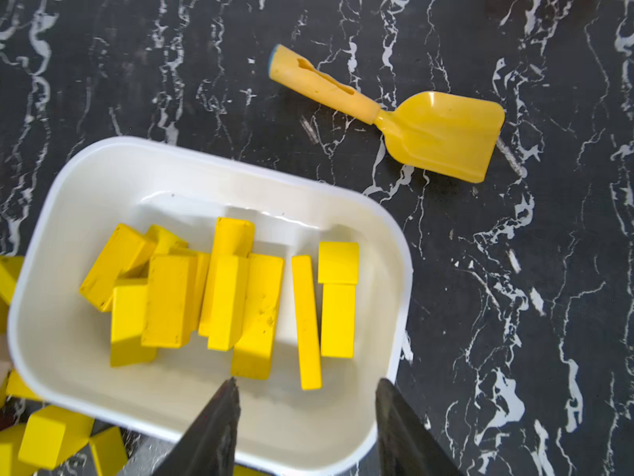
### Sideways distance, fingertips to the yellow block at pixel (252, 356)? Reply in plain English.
4.4 cm left or so.

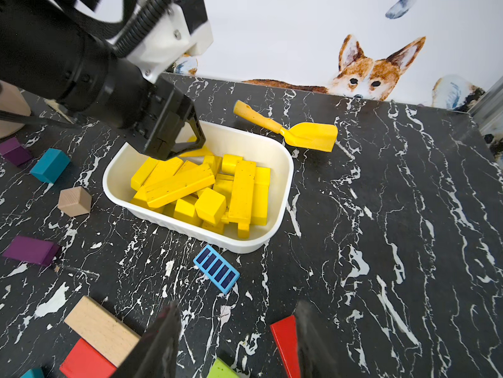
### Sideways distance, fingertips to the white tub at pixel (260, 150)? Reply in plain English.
3.3 cm right or so.

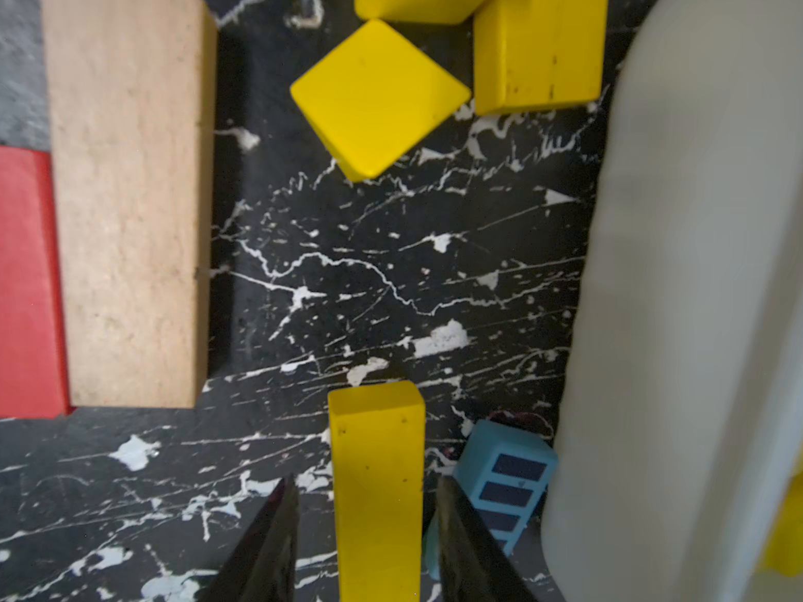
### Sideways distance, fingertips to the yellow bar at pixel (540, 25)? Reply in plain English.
4.1 cm right or so.

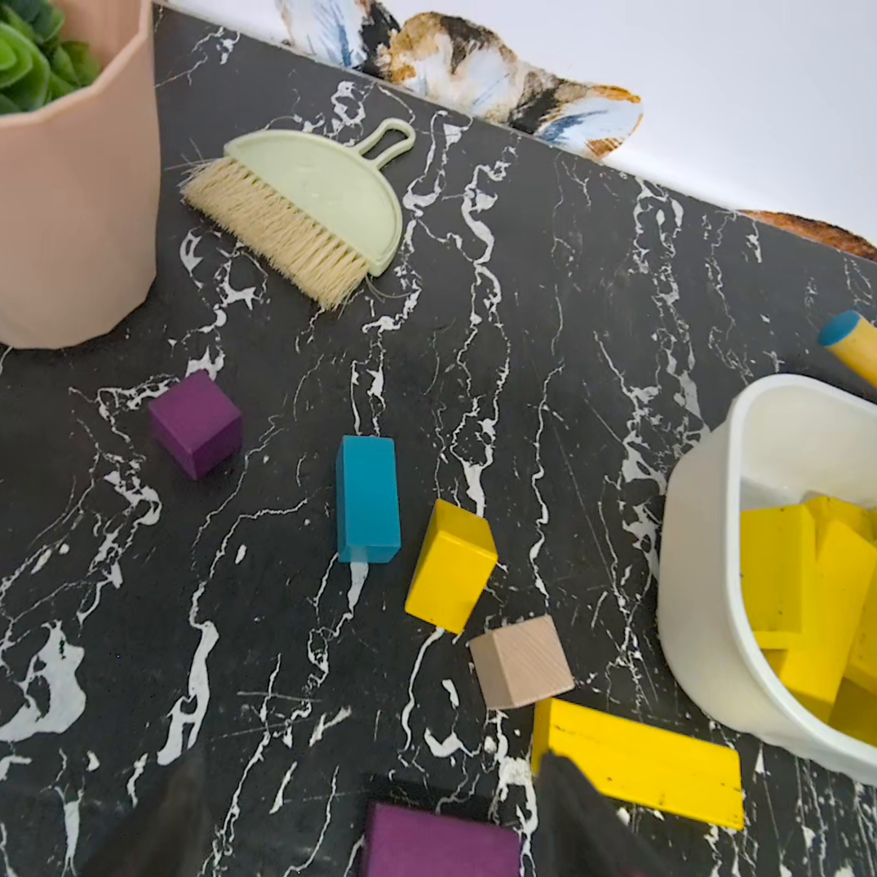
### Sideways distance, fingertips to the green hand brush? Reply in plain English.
4.7 cm left or so.

